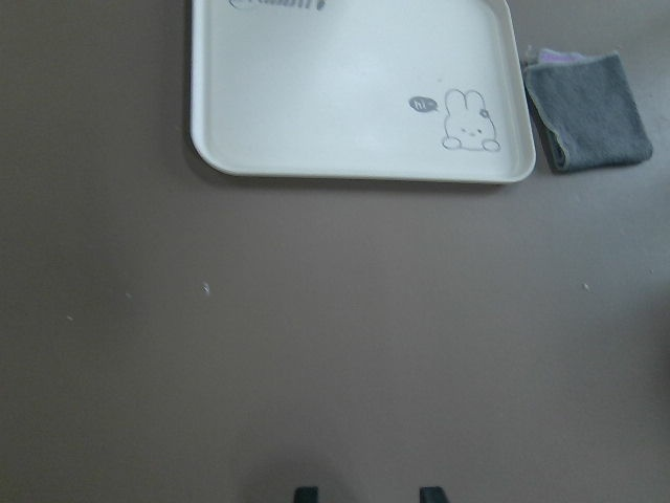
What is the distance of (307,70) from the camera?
41.8 centimetres

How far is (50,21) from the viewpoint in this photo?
36.8 cm

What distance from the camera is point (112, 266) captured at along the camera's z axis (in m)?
0.337

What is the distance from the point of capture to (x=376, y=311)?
382mm

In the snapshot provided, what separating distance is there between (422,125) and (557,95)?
0.155 metres

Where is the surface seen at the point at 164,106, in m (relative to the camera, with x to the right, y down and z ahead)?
(-0.132, -0.114, 0.376)

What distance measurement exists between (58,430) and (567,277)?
0.418m

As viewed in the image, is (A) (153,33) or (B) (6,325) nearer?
(B) (6,325)

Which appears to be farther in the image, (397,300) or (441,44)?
(441,44)

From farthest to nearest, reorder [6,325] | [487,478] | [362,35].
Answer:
1. [362,35]
2. [487,478]
3. [6,325]

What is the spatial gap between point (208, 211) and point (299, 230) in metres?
0.070

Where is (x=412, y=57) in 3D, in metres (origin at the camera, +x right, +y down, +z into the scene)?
(0.072, -0.184, 0.454)

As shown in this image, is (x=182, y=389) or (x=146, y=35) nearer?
(x=182, y=389)

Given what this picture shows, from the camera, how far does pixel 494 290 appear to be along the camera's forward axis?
41.7 cm

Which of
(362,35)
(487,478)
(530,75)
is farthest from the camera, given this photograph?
(530,75)

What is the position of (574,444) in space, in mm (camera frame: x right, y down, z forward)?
(197, 157, 401)

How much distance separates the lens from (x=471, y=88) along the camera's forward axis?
464 mm

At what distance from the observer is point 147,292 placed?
0.339m

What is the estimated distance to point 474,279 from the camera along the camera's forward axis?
0.414m

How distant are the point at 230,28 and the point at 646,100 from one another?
0.445 m

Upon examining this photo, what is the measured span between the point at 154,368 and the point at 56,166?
0.159 metres

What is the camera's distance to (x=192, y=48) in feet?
1.277

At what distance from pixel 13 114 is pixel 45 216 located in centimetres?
8.0
